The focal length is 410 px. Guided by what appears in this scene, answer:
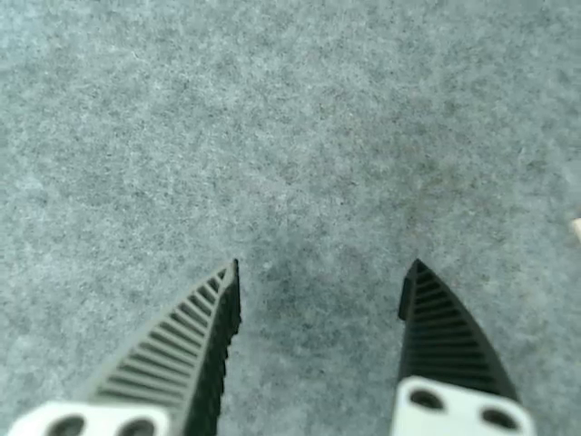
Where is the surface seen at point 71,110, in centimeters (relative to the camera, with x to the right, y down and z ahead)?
(-8.3, -4.2, 15.7)

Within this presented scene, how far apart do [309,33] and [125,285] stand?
0.406 feet

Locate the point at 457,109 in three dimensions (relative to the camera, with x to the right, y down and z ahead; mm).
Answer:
(70, -46, 172)

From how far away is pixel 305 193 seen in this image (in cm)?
16.0

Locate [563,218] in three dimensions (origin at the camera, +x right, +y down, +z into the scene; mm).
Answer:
(113, -1, 170)

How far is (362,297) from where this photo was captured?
15.6cm

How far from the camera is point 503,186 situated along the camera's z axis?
16.9cm

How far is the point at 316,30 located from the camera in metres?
0.171

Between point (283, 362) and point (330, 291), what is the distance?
0.031 metres

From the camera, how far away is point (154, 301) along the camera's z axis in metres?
0.150

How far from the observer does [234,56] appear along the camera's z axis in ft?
0.544

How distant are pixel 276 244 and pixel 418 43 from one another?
10.5cm

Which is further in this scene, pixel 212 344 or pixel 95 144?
pixel 95 144

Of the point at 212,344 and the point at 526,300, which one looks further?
the point at 526,300

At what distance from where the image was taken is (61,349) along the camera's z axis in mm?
145

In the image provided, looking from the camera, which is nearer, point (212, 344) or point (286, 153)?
point (212, 344)

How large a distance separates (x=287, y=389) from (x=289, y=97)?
11.2 cm

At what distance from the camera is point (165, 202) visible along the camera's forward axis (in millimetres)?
155

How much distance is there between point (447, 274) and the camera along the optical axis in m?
0.161

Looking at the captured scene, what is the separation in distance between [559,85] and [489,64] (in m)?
0.033

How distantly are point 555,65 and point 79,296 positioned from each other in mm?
216
